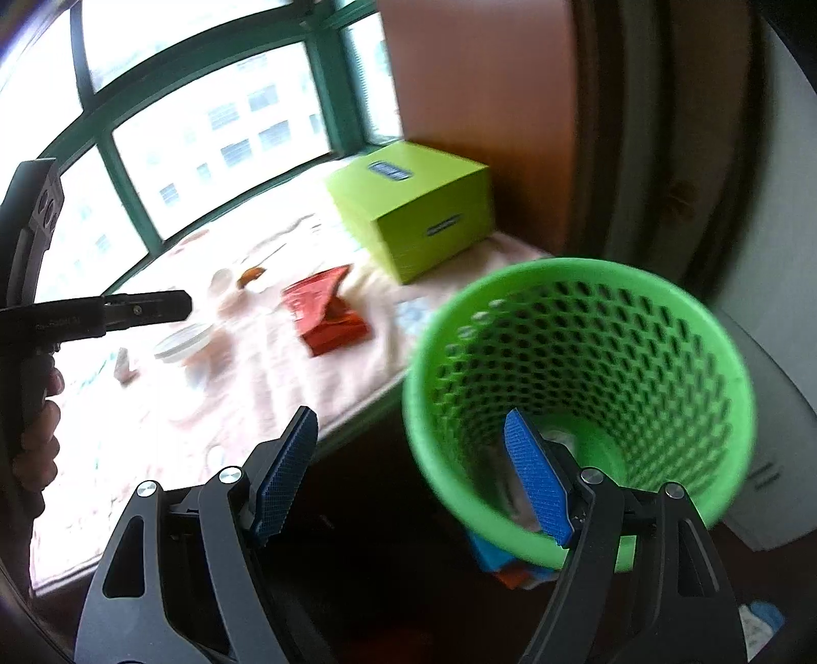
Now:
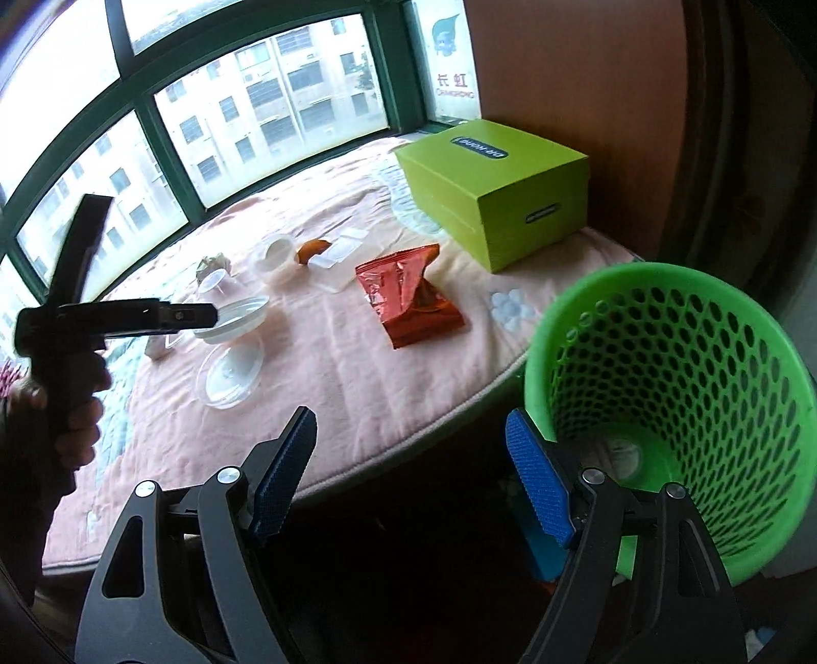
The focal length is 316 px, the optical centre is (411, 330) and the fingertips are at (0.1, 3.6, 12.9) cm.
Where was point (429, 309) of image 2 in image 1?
[337, 321]
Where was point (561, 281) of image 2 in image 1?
[464, 285]
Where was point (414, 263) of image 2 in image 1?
[328, 282]
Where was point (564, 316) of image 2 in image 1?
[454, 316]
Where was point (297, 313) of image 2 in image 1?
[238, 333]
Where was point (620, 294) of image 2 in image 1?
[519, 291]
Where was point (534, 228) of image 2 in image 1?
[439, 239]
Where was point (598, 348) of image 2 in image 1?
[506, 344]
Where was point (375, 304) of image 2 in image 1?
[297, 320]
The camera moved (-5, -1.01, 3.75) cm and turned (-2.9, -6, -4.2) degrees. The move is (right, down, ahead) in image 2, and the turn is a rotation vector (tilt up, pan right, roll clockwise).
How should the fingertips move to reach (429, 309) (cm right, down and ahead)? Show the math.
In image 1: (337, 321)
Lens distortion: small
Without the rotation = (337, 321) rotated by (2.9, 6, 4.2) degrees = (372, 301)
Shift in x = 372 - 429 = -57 px
Pixels from centre = 372 - 411 = -39 px
Depth = (focal length * move right - pixels from centre * move ahead) / shift = (316 * (-5) - (-39) * 3.75) / (-57) = (-1580 - (-146.25)) / (-57) = -1433.75 / (-57) = 25.2 cm
Right of the camera = (x - centre x) * depth / focal length = (429 - 411) * 25.2 / 316 = 1.4 cm
Down from the camera = (y - centre y) * depth / focal length = (309 - 330) * 25.2 / 316 = -1.7 cm
Offset = (right, down, depth) - fingertips = (1.4, -1.7, 25.2) - (0.1, 3.6, 12.9) = (1.3, -5.3, 12.3) cm
Is that point where the fingertips would close? no
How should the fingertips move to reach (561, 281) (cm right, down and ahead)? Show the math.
In image 1: (464, 285)
Lens distortion: too large to triangulate
Depth: about 27.0 cm
Right of the camera: about 14.2 cm
Down from the camera: about -4.6 cm
Offset = (right, down, depth) - fingertips = (14.2, -4.6, 27.0) - (0.1, 3.6, 12.9) = (14.1, -8.2, 14.1) cm
Is that point where the fingertips would close? no
